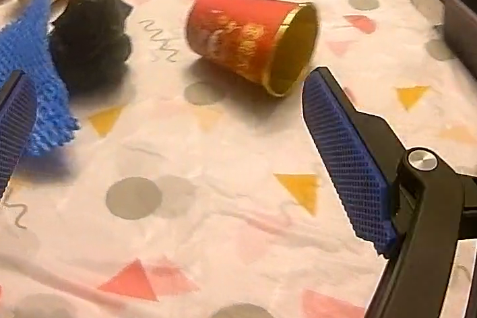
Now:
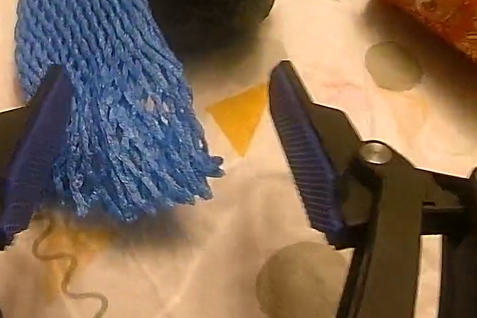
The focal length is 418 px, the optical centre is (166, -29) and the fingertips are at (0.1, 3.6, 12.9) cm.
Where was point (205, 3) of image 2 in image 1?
[82, 60]
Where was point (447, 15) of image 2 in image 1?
[225, 56]
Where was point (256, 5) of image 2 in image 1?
[115, 63]
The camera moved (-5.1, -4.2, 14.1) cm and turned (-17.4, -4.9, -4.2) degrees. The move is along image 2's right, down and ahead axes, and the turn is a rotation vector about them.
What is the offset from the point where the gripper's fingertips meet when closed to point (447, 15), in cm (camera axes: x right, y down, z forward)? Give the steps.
Same point in image 1: (225, 56)
Lens distortion: too large to triangulate
Depth ≈ 14.1 cm
Right of the camera ≈ 11.4 cm
Down from the camera ≈ 1.8 cm
Offset = (right, down, depth) - fingertips = (11.4, 1.8, 14.1) - (0.1, 3.6, 12.9) = (11.3, -1.8, 1.2) cm
Between the fingers? no
